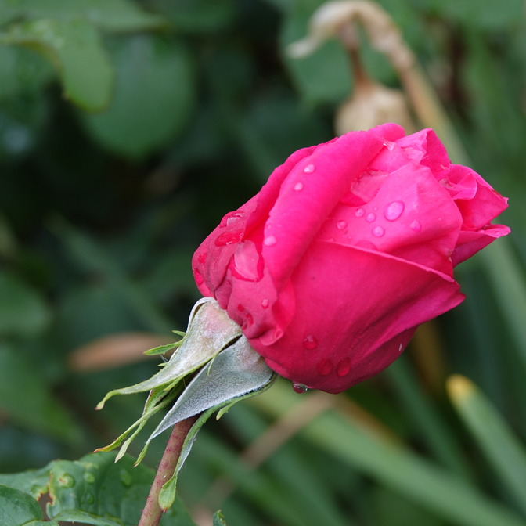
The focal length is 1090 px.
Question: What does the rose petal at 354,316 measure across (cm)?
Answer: 3.3 centimetres.

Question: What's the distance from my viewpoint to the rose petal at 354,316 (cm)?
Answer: 18.7 centimetres.

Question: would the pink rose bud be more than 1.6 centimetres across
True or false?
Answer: True.

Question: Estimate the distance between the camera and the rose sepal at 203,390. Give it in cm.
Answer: 18.9 centimetres.

